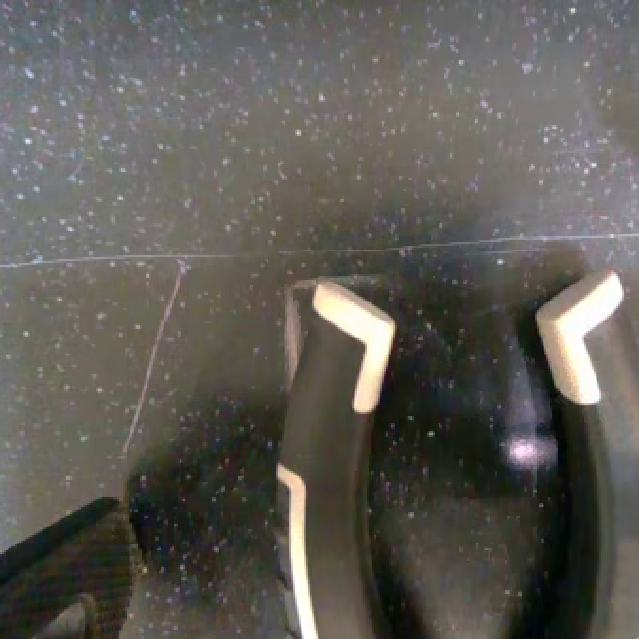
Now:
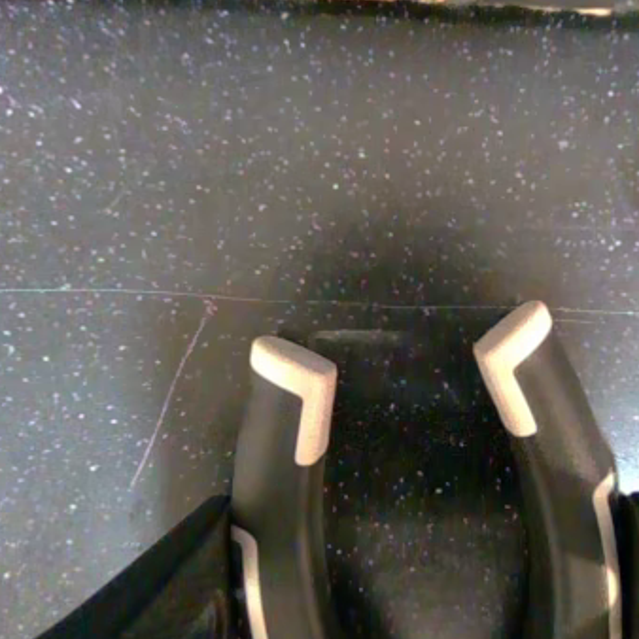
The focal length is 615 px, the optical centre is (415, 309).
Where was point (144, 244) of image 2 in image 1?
[112, 209]
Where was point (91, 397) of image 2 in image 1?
[75, 368]
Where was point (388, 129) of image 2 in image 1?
[346, 69]
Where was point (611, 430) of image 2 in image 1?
hidden
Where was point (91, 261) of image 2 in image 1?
[61, 231]
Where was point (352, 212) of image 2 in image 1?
[318, 158]
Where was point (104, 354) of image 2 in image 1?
[84, 323]
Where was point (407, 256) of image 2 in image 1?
[377, 198]
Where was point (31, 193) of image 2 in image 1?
out of view
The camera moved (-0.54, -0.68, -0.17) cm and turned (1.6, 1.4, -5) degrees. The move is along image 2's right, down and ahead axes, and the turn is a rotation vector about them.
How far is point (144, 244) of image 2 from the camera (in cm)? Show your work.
Match in image 1: (112, 209)
Lens distortion: small
Without the rotation = (112, 209) rotated by (-1.6, -1.4, 5) degrees = (104, 199)
Shift in y = 199 - 244 = -45 px
Pixels from centre = 199 - 309 = -110 px
Depth = (focal length * move down - pixels from centre * move ahead) / shift = (615 * (-0.68) - (-110) * (-0.17)) / (-45) = (-418.2 - 18.7) / (-45) = -436.9 / (-45) = 9.7 cm
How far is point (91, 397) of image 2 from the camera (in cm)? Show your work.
Match in image 1: (75, 368)
Lens distortion: small
Without the rotation = (75, 368) rotated by (-1.6, -1.4, 5) degrees = (50, 355)
Shift in y = 355 - 397 = -42 px
Pixels from centre = 355 - 309 = 46 px
Depth = (focal length * move down - pixels from centre * move ahead) / shift = (615 * (-0.68) - 46 * (-0.17)) / (-42) = (-418.2 - (-7.82)) / (-42) = -410.38 / (-42) = 9.8 cm
